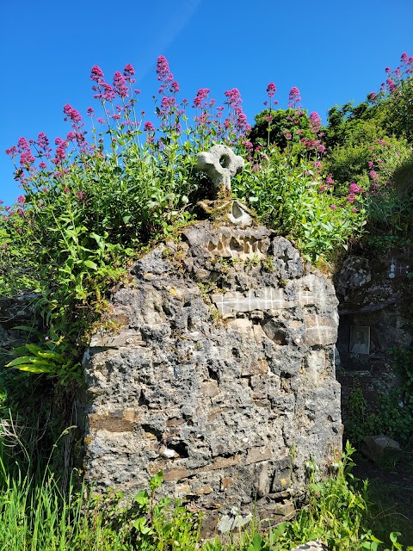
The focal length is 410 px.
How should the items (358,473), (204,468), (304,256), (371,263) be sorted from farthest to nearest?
(371,263), (358,473), (304,256), (204,468)

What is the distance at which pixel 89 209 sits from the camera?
3.49m

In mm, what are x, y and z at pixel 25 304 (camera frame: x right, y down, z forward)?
(-1785, 284, 4043)

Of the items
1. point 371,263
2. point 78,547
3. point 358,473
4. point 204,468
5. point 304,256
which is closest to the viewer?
point 78,547

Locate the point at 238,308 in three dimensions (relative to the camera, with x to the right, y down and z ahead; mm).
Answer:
(280, 287, 3555)

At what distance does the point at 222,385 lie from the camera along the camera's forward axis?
3.37 metres

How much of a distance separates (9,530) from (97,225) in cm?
220

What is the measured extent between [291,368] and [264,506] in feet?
3.87

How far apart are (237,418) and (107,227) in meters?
1.93

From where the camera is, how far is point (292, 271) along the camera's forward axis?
3881mm

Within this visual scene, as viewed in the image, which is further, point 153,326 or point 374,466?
point 374,466

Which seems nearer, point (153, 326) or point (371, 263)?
point (153, 326)

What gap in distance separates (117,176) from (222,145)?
3.20ft

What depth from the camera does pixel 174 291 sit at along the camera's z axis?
3.25 m

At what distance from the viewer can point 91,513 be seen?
2.81 meters

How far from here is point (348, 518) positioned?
3.47 meters

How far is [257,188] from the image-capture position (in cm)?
405

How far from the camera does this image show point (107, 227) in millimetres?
3484

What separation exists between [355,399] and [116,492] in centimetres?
406

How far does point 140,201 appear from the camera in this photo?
3.37m

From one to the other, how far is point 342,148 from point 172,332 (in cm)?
1369

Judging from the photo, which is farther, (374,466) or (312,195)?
(374,466)

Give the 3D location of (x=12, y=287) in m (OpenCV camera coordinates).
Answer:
(-1.92, 0.12, 4.06)
